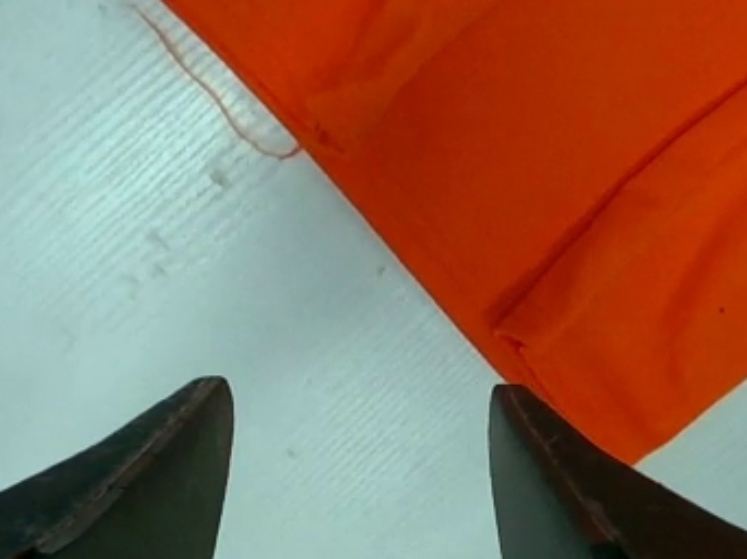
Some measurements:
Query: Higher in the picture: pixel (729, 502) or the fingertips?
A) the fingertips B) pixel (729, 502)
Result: A
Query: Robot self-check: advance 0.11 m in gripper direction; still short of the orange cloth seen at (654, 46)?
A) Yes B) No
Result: A
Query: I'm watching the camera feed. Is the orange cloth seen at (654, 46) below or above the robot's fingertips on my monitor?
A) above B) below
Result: A
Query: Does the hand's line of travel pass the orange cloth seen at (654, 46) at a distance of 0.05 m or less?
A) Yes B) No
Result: B
